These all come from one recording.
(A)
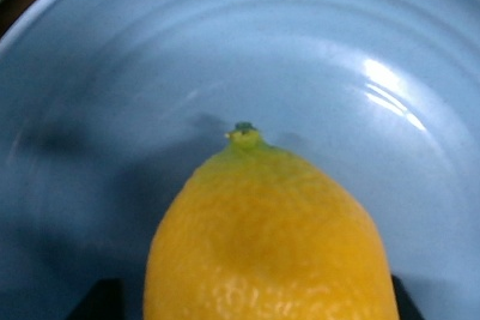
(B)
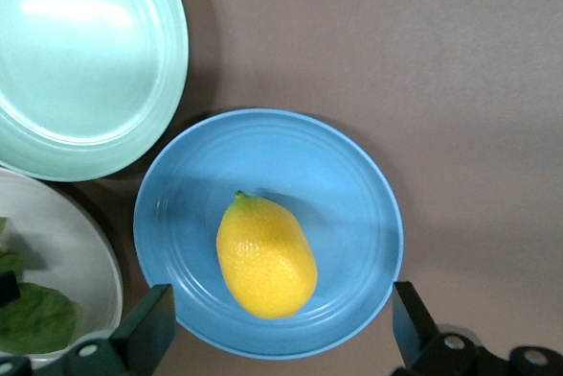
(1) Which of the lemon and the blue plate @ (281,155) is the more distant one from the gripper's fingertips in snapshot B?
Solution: The blue plate.
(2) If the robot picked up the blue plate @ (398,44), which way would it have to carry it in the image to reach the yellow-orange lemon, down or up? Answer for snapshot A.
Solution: Down.
